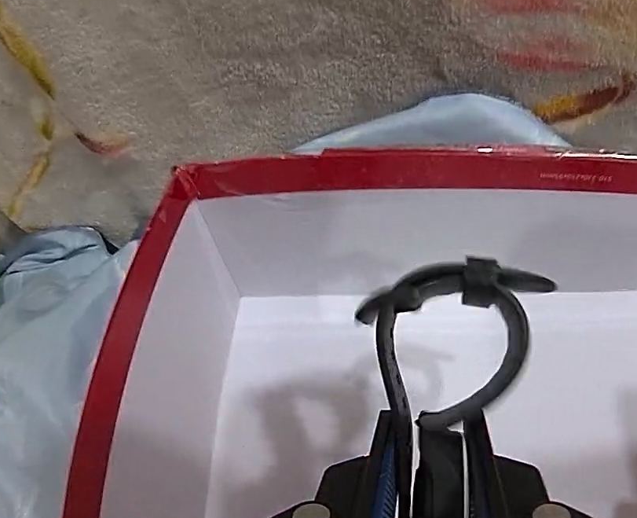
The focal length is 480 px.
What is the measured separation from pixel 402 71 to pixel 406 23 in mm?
28

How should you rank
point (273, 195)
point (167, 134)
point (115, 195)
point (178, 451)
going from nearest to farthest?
point (178, 451) < point (273, 195) < point (167, 134) < point (115, 195)

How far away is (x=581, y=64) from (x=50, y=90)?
0.901ft

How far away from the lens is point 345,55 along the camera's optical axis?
0.701 feet

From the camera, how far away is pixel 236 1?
7.57 inches

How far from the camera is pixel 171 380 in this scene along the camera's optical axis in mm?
182

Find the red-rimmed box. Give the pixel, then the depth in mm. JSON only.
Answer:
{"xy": [115, 354], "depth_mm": 148}

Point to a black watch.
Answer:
[430, 495]

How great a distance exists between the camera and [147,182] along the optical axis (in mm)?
285

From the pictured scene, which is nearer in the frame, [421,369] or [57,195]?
[421,369]

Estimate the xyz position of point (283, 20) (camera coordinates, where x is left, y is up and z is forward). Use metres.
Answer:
(0.021, 0.107, 0.201)

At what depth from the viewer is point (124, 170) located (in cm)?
27.9

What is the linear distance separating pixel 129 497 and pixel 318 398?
0.335 feet

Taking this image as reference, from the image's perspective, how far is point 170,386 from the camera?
7.11 inches

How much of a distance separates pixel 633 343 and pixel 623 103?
0.12 m

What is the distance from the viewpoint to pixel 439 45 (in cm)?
20.0

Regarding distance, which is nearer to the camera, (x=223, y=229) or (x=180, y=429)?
(x=180, y=429)

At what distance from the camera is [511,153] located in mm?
171

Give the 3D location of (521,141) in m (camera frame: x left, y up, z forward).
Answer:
(-0.094, 0.058, 0.211)
